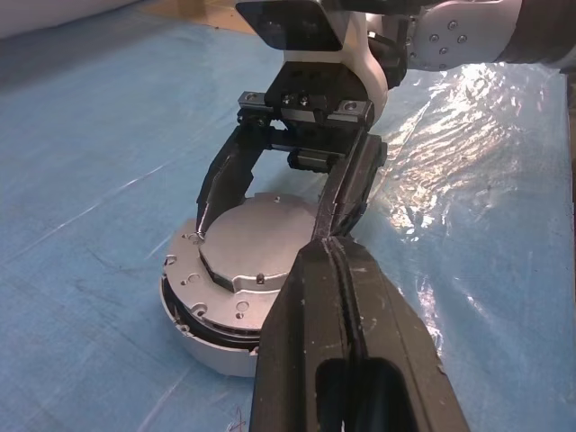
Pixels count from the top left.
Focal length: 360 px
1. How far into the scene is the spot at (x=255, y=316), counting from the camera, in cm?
15.0 cm.
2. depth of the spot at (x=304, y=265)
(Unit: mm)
80 mm.
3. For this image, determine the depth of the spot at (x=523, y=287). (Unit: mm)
208 mm.
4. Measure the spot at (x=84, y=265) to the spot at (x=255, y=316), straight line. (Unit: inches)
5.1 in.
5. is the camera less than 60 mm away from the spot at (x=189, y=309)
Nope.
